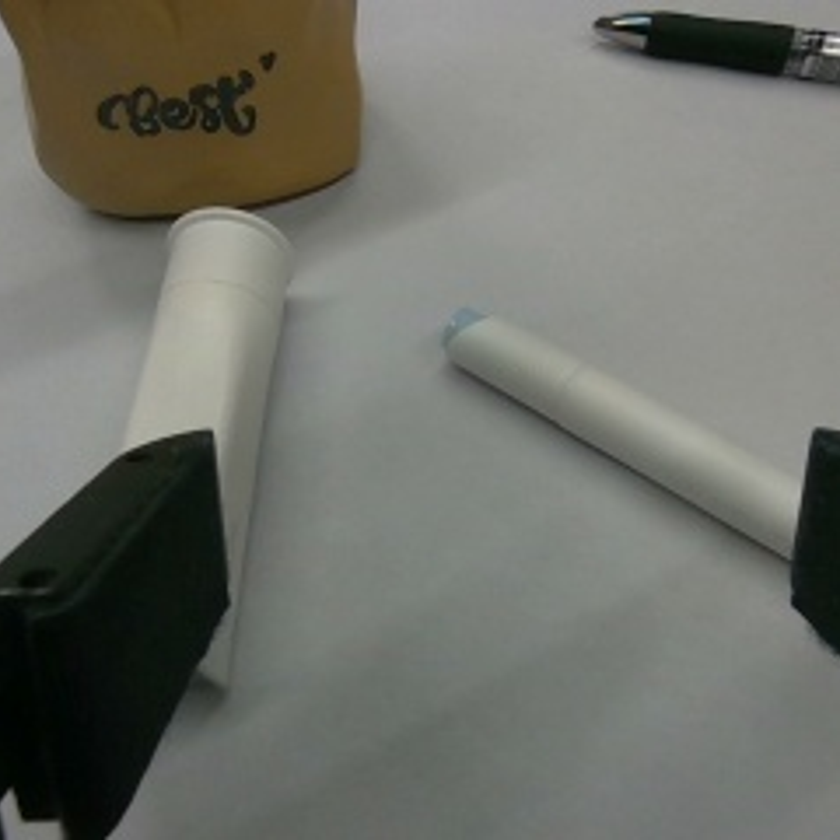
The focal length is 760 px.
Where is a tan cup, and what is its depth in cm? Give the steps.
Pixel: (183, 92)
Edges: (29, 108), (358, 108)
Size in pixels = 358 - 29 = 329 px
True size ≈ 7.2 cm
Distance from the camera = focal length · true size / size in pixels = 760 · 7.2 / 329 = 16.6 cm
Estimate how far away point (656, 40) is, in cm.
21.8
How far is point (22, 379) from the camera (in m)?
0.165
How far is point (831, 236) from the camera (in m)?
0.182
